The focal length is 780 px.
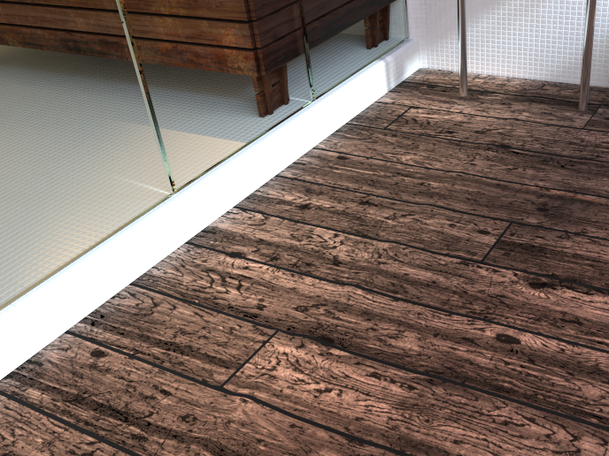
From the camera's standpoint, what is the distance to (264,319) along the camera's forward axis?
1.79 m

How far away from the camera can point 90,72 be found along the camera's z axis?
5.77ft

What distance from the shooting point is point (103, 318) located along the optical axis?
1.87 metres

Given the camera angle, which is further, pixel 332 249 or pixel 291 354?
pixel 332 249

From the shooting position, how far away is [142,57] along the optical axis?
187 centimetres

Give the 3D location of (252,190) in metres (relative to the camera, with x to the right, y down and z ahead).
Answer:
(-0.15, -0.11, 2.32)

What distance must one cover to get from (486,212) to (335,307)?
1.79 ft

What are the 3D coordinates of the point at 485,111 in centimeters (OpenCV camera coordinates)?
(62, -40, 265)

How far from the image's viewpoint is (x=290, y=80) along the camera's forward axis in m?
2.41

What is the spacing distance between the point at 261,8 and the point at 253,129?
345mm

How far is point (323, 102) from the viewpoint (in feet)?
8.38

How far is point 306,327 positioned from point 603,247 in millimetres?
748

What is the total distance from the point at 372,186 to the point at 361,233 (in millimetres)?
263

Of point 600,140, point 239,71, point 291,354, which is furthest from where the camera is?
point 600,140

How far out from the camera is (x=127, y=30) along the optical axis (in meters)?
1.82

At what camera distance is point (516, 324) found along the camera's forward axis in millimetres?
1663

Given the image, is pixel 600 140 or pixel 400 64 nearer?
pixel 600 140

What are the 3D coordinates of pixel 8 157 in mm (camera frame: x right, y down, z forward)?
(-601, -144, 1630)

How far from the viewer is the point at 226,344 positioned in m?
1.73

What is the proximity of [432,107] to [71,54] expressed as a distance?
55.1 inches

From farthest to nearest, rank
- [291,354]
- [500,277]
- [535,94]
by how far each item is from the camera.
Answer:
1. [535,94]
2. [500,277]
3. [291,354]

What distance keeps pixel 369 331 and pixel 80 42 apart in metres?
0.88

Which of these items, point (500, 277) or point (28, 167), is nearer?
point (28, 167)
